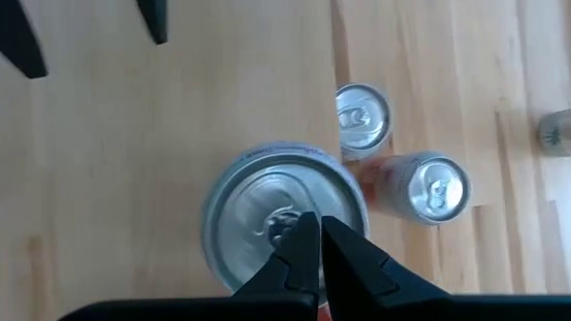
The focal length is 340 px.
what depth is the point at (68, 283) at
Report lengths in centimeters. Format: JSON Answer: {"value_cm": 22}
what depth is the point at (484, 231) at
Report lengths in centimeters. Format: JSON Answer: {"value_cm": 40}
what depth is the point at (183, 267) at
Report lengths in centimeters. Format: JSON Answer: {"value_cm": 23}
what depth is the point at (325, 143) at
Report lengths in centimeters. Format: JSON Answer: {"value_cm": 24}
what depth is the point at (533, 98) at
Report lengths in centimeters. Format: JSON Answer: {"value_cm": 41}
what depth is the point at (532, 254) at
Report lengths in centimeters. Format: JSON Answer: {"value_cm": 40}
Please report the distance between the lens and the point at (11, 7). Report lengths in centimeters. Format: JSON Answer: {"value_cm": 14}
